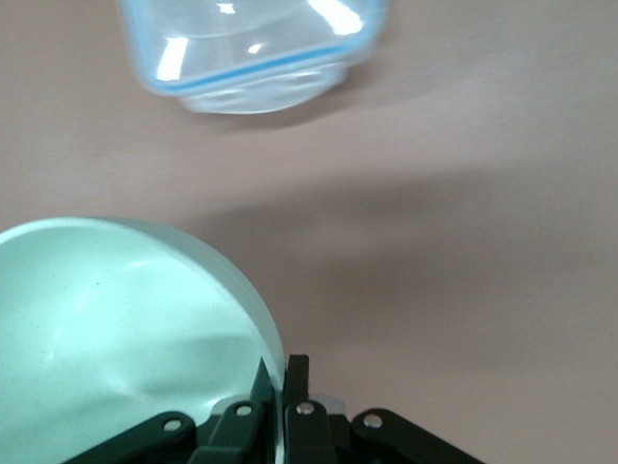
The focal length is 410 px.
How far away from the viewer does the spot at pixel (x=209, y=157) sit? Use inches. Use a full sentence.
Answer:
In camera coordinates, the spot at pixel (x=209, y=157) has a depth of 11.6 inches.
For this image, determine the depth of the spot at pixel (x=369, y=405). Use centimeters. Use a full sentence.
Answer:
The spot at pixel (x=369, y=405) sits 30.0 centimeters from the camera.
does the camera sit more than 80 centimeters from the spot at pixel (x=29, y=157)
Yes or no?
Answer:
No.
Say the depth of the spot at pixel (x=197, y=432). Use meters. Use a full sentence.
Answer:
The spot at pixel (x=197, y=432) sits 0.114 meters from the camera.
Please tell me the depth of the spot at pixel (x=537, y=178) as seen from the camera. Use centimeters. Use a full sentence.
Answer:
Along the camera's viewing axis, the spot at pixel (x=537, y=178) is 24.5 centimeters out.
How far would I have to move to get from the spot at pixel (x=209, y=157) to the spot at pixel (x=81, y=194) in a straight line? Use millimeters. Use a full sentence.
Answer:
Taking depth into account, the spot at pixel (x=209, y=157) and the spot at pixel (x=81, y=194) are 118 millimeters apart.
